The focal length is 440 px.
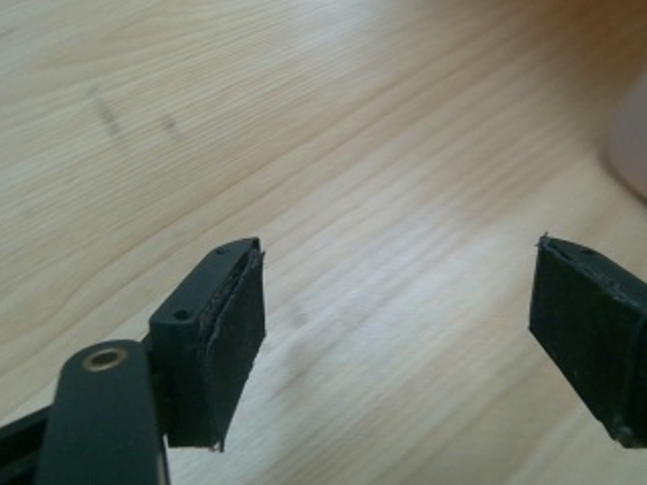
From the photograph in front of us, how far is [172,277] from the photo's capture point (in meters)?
0.19

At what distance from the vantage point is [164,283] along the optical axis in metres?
0.19

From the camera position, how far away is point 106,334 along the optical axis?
0.18m

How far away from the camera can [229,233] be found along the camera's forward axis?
20.6 cm
